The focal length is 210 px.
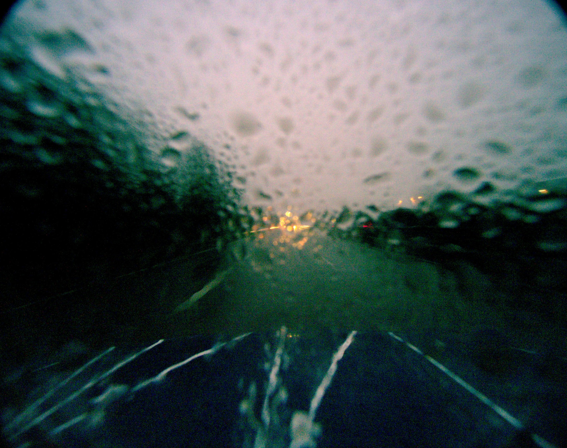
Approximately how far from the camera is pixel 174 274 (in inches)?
306

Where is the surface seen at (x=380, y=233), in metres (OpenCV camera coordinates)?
(7.25, 0.71, 15.40)

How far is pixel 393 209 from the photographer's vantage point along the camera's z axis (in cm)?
4489

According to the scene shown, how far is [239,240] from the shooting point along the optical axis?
2503cm

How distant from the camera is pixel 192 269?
8.63 m

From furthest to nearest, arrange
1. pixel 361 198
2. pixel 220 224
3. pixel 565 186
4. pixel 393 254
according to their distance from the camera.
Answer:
pixel 565 186 > pixel 220 224 > pixel 393 254 > pixel 361 198

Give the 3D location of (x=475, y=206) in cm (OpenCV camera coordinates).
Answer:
(2366, -210, 2535)

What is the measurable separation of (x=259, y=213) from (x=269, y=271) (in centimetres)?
6852

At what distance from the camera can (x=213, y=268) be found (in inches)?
337

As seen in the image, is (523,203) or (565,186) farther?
(565,186)

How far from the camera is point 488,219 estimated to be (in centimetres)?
2075

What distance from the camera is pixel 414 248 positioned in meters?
10.9

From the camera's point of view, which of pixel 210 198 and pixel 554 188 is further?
pixel 554 188

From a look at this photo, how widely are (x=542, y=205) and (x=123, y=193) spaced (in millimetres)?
38370

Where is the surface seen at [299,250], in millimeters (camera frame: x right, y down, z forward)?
(1002, 1707, 13084)

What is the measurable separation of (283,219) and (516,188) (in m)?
87.3

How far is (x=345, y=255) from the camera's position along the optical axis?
10.5m

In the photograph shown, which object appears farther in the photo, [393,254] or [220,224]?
[220,224]

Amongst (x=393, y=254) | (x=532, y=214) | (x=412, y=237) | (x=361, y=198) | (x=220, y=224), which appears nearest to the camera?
(x=361, y=198)

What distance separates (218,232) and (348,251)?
26.4 metres

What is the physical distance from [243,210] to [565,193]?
8105 cm

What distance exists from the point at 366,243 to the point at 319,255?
6.02 metres

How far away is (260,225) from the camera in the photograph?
75.2 metres
